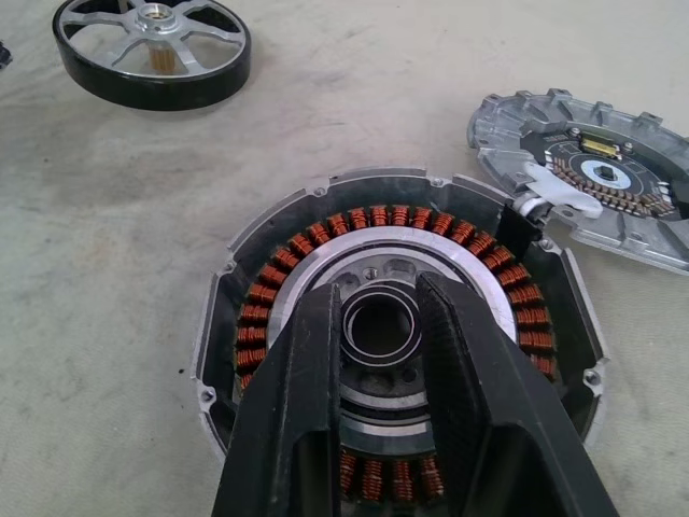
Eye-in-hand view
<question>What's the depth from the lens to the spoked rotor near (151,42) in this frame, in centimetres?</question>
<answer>Looks like 18.0 cm.</answer>
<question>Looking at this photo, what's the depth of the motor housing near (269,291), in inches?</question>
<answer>Roughly 4.4 in from the viewpoint.</answer>
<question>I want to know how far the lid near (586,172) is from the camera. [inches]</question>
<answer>5.4 in.</answer>
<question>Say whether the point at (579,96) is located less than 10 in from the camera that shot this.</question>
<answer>yes</answer>
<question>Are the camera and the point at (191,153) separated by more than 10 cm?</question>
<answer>yes</answer>
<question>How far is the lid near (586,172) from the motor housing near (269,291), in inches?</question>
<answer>That's roughly 4.2 in.</answer>
